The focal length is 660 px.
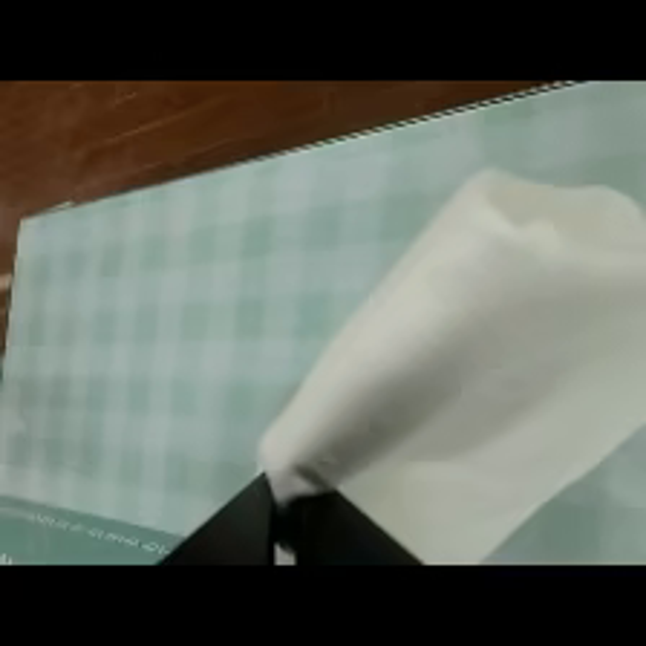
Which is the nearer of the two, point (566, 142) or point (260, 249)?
point (566, 142)

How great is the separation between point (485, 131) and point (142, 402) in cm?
44.3

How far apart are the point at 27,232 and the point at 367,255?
594 mm

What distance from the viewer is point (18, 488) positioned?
875 mm

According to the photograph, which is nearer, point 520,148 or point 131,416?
point 520,148

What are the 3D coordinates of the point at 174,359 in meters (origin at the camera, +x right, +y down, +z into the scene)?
(-0.113, 0.000, 0.707)

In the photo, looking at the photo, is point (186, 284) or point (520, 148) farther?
point (186, 284)

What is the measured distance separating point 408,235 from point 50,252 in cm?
55.6

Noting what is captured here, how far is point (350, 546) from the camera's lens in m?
0.14

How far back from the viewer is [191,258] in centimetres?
71.0

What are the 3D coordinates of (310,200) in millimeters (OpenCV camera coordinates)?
(27, -147, 613)

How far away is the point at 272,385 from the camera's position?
0.61 m

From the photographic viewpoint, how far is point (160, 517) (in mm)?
690

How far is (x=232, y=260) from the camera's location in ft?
2.20

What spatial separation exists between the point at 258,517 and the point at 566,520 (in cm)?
34.9

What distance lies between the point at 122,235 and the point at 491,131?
1.503ft

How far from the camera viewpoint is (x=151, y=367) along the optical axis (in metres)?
0.73

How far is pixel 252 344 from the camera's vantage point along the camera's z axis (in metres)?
0.64

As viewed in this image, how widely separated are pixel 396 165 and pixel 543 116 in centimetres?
12.1

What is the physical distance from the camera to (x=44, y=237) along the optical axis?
0.92 m

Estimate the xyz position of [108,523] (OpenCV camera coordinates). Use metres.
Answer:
(-0.194, 0.185, 0.744)
